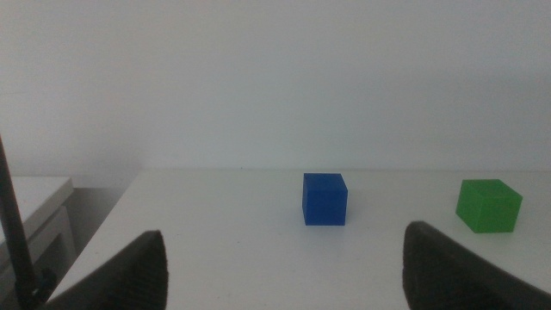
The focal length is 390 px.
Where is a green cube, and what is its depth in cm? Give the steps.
Location: (487, 207)
Edge pixels: (489, 179), (489, 232)
Apparent size = 232 - 179 = 53 px
True size ~ 6.9 cm
Distance = focal length * true size / apparent size = 390 * 6.9 / 53 = 50.8 cm
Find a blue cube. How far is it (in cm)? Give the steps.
Location: (325, 200)
Edge pixels: (325, 173), (325, 225)
Apparent size = 225 - 173 = 52 px
True size ~ 7.0 cm
Distance = focal length * true size / apparent size = 390 * 7.0 / 52 = 52.5 cm
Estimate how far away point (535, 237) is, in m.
0.481
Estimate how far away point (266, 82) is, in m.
0.606
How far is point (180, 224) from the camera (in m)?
0.510
